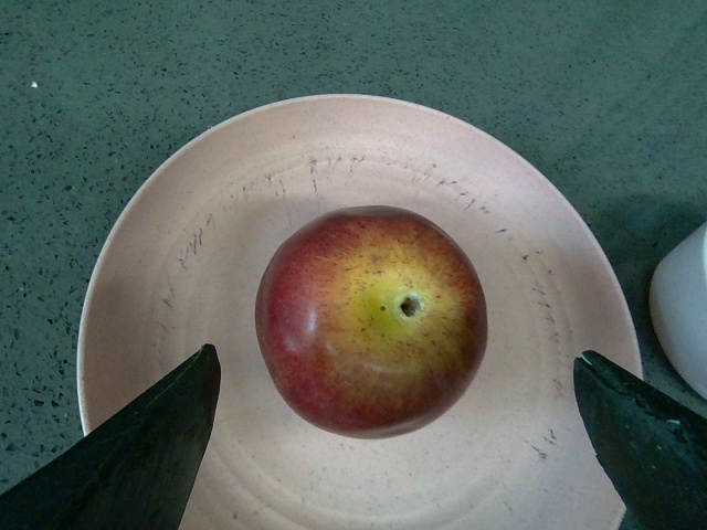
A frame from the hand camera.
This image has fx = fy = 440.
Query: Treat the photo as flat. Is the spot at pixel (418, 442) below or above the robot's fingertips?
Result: Below.
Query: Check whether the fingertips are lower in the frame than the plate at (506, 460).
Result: No.
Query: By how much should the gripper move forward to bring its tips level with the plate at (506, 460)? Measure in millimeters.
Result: 41mm.
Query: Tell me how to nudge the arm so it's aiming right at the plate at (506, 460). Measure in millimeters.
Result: Right: 55mm / down: 90mm.
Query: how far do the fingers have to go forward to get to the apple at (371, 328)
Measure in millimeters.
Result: 20mm.
